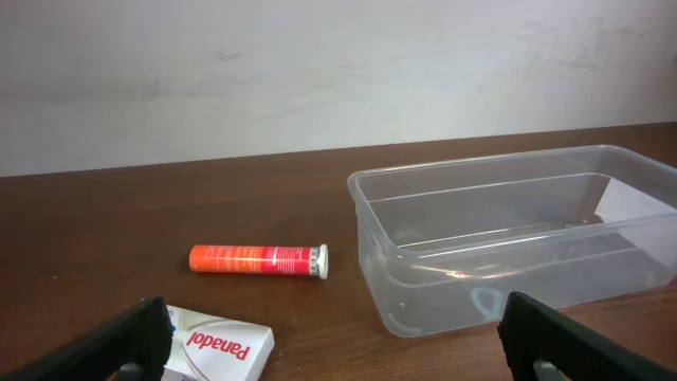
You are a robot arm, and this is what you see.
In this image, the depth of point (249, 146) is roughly 616 millimetres.
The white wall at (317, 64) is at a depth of 575 millimetres.
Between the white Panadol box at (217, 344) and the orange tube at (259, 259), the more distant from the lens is the orange tube.
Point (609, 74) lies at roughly 695 millimetres from the camera.
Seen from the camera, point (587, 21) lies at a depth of 633 millimetres.
